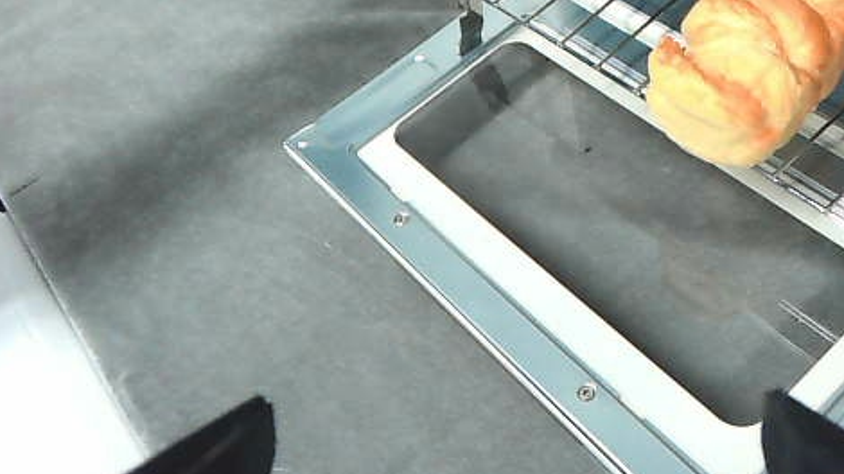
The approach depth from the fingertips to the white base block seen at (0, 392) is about 24.2 cm.
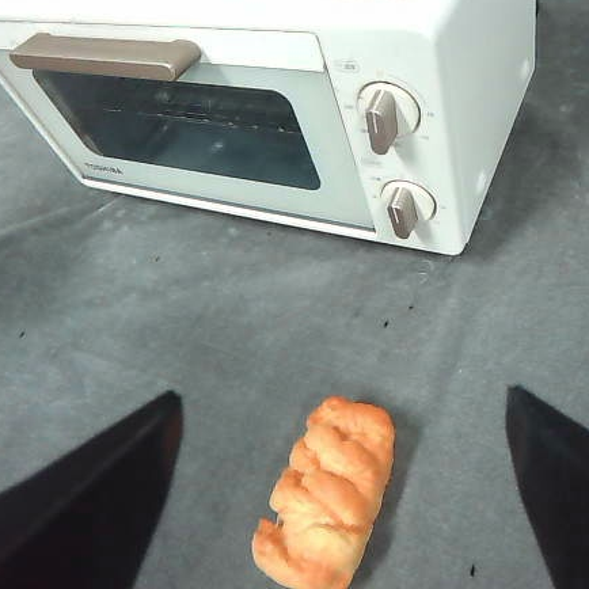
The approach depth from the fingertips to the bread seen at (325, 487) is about 16.2 cm.
